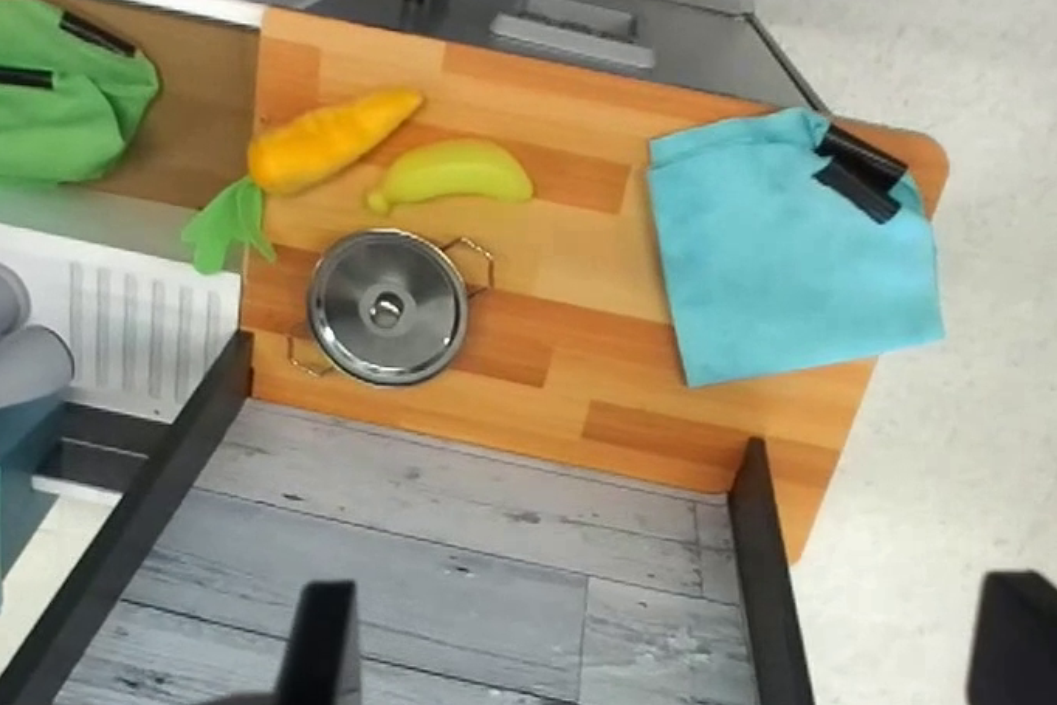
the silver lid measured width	9.9cm
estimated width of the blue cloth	14.4cm
